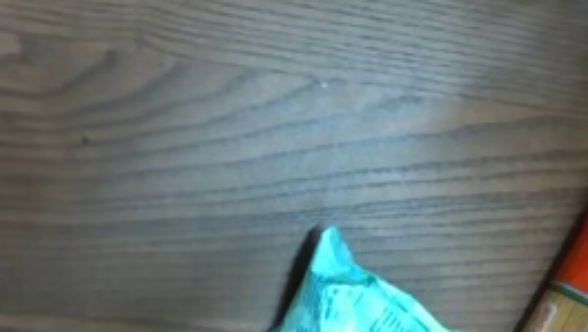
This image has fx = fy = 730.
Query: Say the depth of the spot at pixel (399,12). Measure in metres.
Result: Looks like 0.369 m.
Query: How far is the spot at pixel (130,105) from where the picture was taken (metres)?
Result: The spot at pixel (130,105) sits about 0.350 m away.
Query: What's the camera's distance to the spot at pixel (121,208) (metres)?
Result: Close to 0.348 m.
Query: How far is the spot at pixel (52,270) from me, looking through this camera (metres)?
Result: 0.343 m.
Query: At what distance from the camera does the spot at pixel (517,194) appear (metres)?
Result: Maybe 0.375 m.
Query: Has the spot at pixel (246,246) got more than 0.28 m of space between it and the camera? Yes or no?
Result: yes
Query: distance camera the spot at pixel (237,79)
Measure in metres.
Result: Maybe 0.357 m.
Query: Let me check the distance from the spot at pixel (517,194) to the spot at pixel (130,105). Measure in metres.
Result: About 0.199 m.
